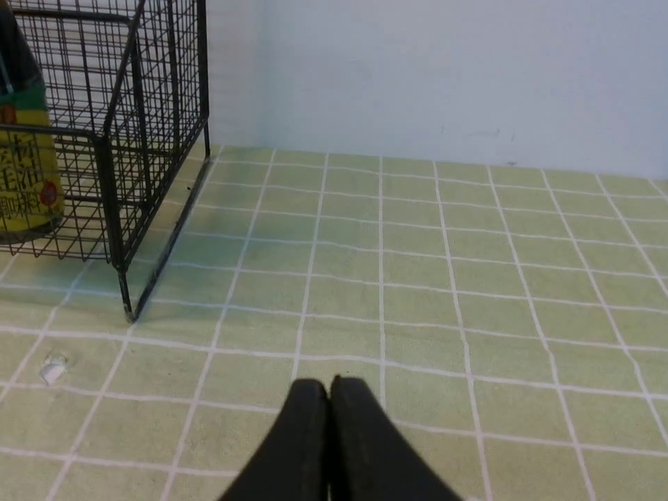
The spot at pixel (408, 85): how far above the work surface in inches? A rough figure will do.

Its height is 3 inches.

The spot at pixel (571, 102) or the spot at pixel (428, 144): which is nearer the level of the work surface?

The spot at pixel (428, 144) is lower.

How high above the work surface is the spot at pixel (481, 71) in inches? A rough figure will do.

It's 3 inches up.

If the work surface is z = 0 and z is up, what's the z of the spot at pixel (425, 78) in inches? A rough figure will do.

Its height is 3 inches.

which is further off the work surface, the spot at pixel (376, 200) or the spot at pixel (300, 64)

The spot at pixel (300, 64) is higher.

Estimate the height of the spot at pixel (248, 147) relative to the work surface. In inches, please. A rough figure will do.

Its height is 0 inches.

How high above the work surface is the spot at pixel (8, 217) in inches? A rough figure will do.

Its height is 2 inches.

